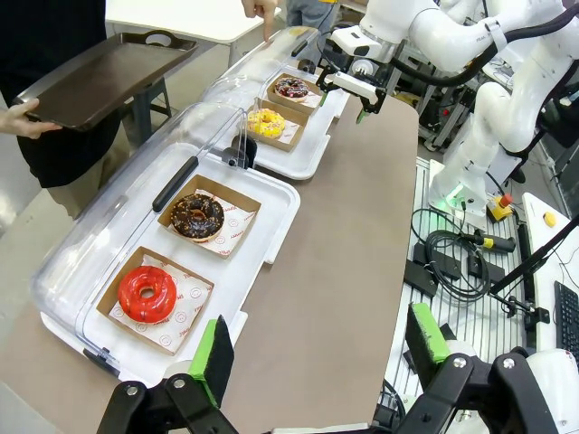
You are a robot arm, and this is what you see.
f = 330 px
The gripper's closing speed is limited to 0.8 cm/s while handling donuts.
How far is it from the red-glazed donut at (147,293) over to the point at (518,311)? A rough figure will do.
38 inches
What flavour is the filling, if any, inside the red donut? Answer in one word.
Unknown
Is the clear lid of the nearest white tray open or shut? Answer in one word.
Open
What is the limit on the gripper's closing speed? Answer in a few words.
0.8 cm/s
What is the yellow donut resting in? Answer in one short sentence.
The yellow donut is in a paper-lined cardboard box.
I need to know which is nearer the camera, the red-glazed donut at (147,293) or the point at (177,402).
the point at (177,402)
